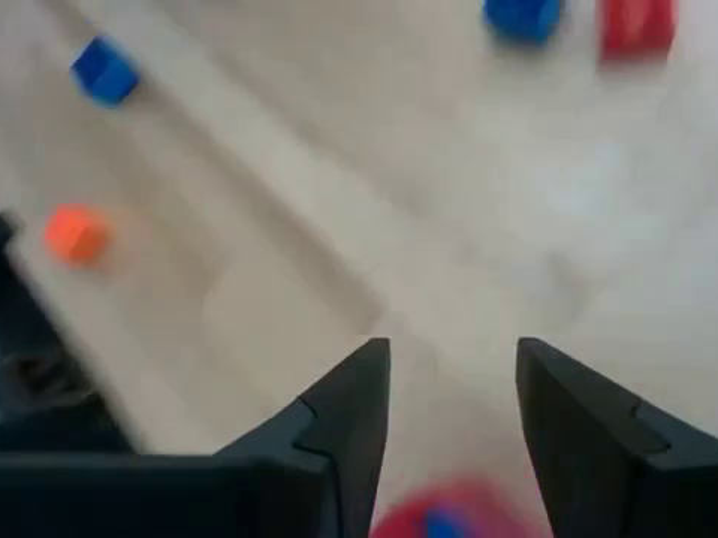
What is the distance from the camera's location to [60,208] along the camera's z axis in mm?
359

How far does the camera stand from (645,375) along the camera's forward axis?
201 millimetres

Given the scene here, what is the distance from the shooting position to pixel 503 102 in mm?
244

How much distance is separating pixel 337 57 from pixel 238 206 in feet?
0.360

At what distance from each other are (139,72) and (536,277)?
1.049 ft

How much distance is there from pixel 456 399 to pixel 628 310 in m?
0.092

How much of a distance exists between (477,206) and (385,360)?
16.7cm

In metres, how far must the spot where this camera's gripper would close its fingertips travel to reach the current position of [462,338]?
0.138

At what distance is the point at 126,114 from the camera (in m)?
0.371

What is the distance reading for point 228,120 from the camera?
0.327 m

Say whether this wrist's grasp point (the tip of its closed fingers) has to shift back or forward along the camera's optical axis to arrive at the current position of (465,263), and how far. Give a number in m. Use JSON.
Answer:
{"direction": "forward", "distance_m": 0.136}

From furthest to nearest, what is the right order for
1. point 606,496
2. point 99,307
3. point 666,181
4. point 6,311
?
point 6,311
point 99,307
point 666,181
point 606,496

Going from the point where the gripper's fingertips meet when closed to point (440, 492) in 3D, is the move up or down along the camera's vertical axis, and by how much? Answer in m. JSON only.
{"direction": "down", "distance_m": 0.092}

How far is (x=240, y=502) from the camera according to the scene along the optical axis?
3.8cm

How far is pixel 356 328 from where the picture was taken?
0.268m

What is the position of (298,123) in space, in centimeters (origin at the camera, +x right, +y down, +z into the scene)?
(-3.6, -8.9, 30.1)

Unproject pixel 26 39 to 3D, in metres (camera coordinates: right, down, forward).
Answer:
(-0.279, -0.194, 0.438)

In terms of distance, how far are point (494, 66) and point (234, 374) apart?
0.231m

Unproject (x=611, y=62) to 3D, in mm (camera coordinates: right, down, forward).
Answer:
(121, -100, 222)

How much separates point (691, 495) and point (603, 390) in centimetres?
2.9

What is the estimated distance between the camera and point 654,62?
213 millimetres

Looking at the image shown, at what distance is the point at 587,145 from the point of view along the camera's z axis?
223 millimetres

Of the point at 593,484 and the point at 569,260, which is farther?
the point at 569,260

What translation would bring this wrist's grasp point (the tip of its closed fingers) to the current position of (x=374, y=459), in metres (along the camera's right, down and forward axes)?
(-0.019, 0.015, -0.022)

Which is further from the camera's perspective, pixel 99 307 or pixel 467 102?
pixel 99 307

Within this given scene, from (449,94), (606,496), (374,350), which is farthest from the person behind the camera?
(449,94)

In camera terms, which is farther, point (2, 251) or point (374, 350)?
point (2, 251)
